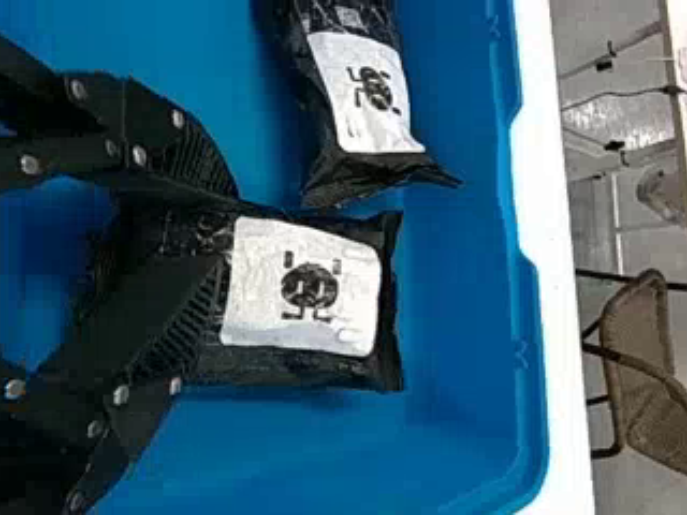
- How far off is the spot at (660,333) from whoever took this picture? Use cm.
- 129.4 cm.
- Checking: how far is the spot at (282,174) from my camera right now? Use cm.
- 25.5 cm.
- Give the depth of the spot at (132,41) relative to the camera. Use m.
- 0.221 m.
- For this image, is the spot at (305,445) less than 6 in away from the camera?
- Nope.
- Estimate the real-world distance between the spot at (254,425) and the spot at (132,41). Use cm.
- 18.9 cm.
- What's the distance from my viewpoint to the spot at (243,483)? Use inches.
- 8.4 in.
